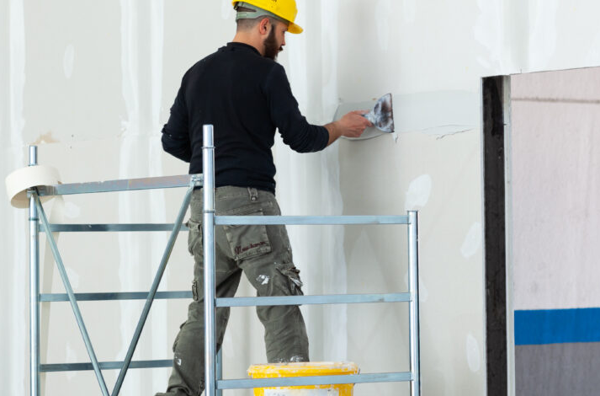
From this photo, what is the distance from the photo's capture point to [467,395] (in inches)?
303

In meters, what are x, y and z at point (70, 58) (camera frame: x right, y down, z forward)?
(-1.07, -0.65, 10.78)

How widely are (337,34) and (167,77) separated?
140 cm

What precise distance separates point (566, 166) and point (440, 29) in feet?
9.60

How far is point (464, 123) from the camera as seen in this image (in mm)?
7733

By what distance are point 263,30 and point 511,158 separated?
98 centimetres

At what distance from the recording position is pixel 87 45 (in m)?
10.6

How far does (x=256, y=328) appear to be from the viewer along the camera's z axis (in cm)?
911

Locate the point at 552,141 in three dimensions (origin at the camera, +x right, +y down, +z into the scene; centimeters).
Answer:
(116, -26, 1063)

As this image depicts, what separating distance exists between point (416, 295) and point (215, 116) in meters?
1.05

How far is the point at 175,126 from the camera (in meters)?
8.22

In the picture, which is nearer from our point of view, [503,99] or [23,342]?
[503,99]

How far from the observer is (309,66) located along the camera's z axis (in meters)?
8.86

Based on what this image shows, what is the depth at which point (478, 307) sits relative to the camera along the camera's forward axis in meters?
7.62

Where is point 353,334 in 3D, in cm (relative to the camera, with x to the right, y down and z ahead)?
(20, 50, 851)

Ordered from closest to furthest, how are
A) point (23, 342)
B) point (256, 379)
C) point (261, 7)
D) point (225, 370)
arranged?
point (256, 379) → point (261, 7) → point (225, 370) → point (23, 342)

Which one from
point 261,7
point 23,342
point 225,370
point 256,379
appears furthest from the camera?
point 23,342

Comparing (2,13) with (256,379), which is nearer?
(256,379)

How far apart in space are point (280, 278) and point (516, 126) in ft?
11.0

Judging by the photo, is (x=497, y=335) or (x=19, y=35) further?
(x=19, y=35)

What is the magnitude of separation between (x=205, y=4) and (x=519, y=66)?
2.45 metres

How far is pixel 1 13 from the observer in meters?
11.6

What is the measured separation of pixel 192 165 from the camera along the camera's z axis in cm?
795
